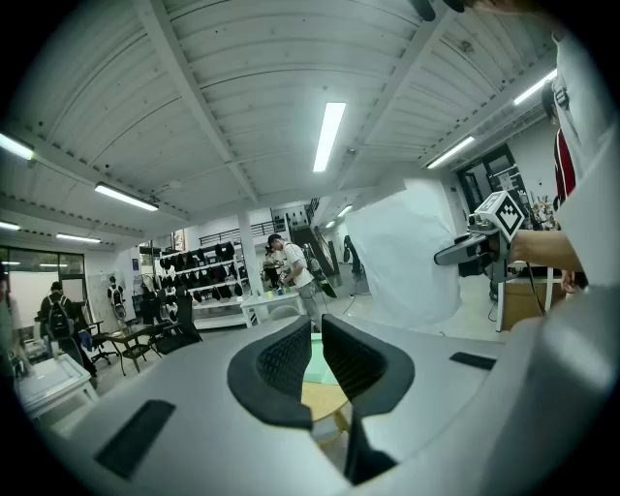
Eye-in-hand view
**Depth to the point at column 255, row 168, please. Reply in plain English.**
In this image, the depth of the point at column 255, row 168 is roughly 2.30m.

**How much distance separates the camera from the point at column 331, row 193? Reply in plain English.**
Relative to the camera, the point at column 331, row 193 sits at a depth of 3.57m.

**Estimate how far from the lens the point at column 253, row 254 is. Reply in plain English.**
The photo places the point at column 253, row 254 at a depth of 3.19m.

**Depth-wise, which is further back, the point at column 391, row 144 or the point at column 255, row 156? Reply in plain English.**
Measured from the camera, the farther of the point at column 391, row 144 and the point at column 255, row 156 is the point at column 391, row 144.

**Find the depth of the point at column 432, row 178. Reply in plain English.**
In this image, the depth of the point at column 432, row 178 is roughly 3.00m.

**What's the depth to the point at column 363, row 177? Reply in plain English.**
The distance from the camera to the point at column 363, row 177 is 3.52m.

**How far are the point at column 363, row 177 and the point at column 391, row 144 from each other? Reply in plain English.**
The point at column 363, row 177 and the point at column 391, row 144 sit about 1.26m from each other.

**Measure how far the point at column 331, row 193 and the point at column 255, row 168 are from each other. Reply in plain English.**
The point at column 331, row 193 and the point at column 255, row 168 sit about 1.97m from each other.

